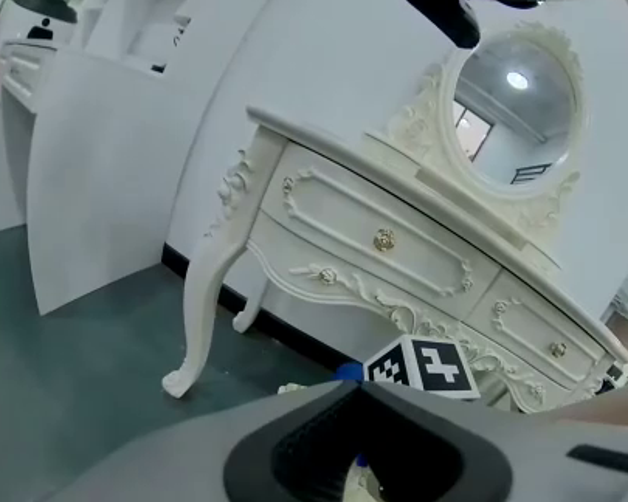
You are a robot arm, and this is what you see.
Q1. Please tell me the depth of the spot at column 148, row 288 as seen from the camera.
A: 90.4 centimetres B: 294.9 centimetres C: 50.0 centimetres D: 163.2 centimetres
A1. A

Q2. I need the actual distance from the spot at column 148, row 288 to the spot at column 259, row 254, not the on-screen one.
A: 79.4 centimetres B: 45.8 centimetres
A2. A

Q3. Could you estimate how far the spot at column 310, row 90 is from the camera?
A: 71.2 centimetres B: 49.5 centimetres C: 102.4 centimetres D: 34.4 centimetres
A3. A

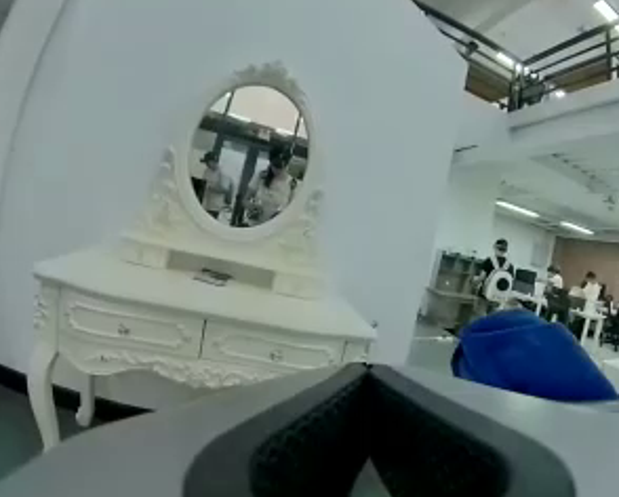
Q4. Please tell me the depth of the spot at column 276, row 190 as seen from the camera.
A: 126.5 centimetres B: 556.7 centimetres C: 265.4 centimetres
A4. A

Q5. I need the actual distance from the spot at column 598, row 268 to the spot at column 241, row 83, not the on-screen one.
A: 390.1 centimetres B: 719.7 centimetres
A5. B

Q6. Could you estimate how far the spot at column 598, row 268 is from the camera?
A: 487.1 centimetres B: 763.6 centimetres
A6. A

